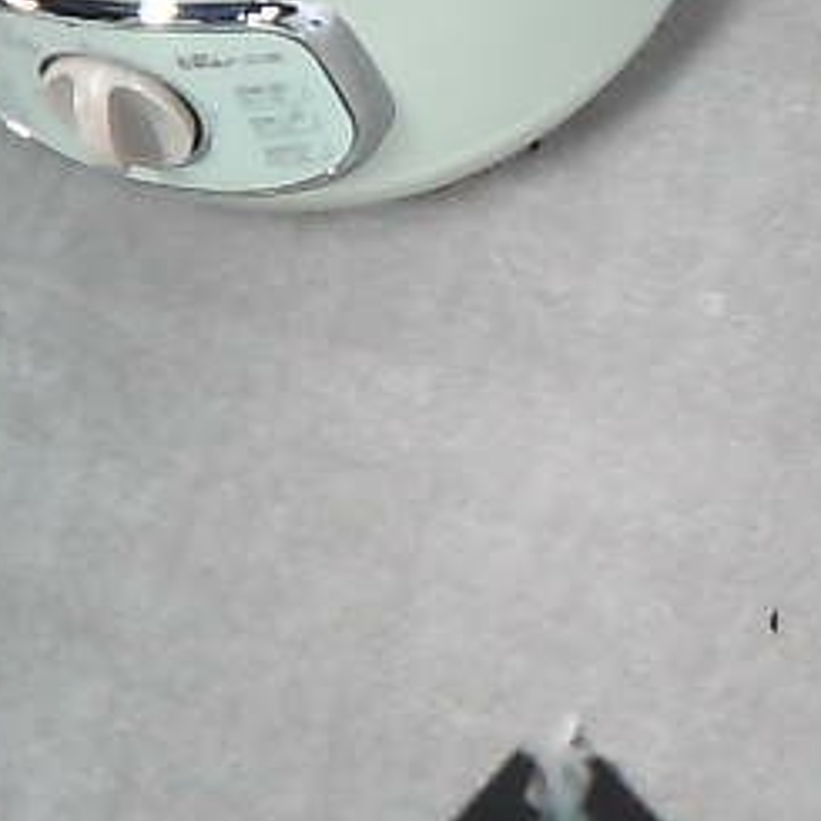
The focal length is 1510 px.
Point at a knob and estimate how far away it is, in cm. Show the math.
Pixel: (129, 122)
Opposite edges: (45, 91), (198, 142)
Span in pixels = √((198 − 45)² + (142 − 91)²) = 161 px
Physical span ≈ 3.9 cm
Distance from the camera = focal length × physical span ÷ span in pixels = 1510 × 3.9 ÷ 161 = 36.6 cm
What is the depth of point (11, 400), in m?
0.456
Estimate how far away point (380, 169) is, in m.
0.415
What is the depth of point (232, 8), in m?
0.348
